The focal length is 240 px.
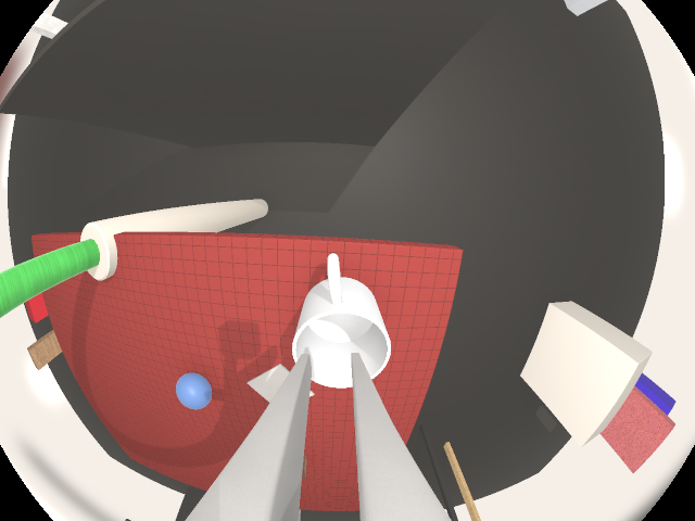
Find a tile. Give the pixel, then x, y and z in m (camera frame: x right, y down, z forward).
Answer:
(270, 382), at (-0.107, 0.171, 0.301)

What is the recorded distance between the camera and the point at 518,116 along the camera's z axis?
3.279ft

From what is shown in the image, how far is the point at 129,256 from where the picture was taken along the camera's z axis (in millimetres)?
248

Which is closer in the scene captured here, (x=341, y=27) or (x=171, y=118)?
(x=341, y=27)

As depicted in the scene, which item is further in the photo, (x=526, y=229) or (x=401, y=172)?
(x=526, y=229)

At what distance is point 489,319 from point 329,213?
1150mm

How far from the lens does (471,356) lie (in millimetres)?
1390

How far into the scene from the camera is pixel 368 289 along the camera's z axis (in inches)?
10.65

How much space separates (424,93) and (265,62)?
0.964 metres

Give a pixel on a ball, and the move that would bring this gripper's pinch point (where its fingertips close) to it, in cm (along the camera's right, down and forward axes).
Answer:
(193, 391), offset (-20.2, 12.3, 12.8)

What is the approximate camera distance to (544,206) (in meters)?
1.146

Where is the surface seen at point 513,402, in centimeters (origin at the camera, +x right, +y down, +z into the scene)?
(150.0, 128.4, 159.6)

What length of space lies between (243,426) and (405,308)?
346 millimetres

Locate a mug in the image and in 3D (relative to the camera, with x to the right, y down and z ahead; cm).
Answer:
(341,329), at (-0.7, 8.1, 28.1)

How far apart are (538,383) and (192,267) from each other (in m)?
2.115

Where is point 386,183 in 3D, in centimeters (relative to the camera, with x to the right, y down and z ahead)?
(17.9, -35.6, 109.2)

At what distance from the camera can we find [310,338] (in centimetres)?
26.1

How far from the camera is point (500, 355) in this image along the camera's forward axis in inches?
55.59

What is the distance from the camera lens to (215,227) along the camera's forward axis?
0.591 metres
